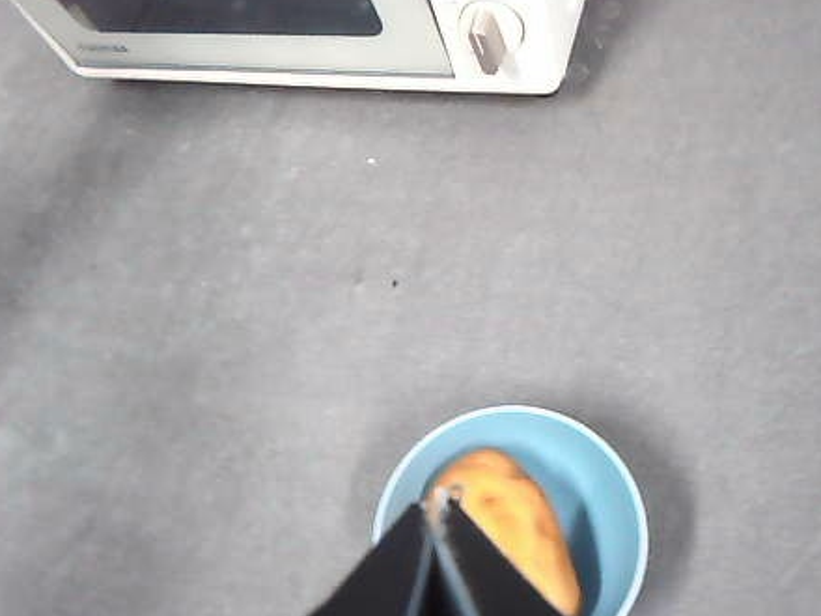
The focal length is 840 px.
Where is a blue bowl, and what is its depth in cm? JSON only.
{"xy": [584, 478], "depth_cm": 40.1}
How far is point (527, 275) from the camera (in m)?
0.49
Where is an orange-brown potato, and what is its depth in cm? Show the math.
Position in the image: (506, 503)
Endpoints: (459, 459), (576, 575)
Apparent size = sqrt((576 - 459)^2 + (575 - 459)^2) = 165 px
Real size ≈ 7.4 cm
Distance = focal length * real size / apparent size = 840 * 7.4 / 165 = 37.7 cm
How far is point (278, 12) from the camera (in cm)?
50.6
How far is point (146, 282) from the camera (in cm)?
55.3
